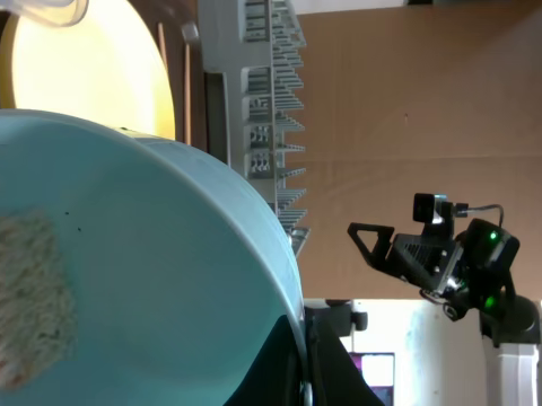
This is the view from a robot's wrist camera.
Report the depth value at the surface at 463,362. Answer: 3356 mm.
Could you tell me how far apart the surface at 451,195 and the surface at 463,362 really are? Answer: 3126 mm.
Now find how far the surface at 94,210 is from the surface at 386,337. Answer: 3734 mm.
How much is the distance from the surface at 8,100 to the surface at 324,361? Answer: 231 mm.
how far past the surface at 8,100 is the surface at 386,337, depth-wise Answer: 3221 mm.
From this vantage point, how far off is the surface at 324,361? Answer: 67 mm.
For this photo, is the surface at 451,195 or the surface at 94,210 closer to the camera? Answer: The surface at 94,210.
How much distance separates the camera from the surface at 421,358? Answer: 3399 mm.
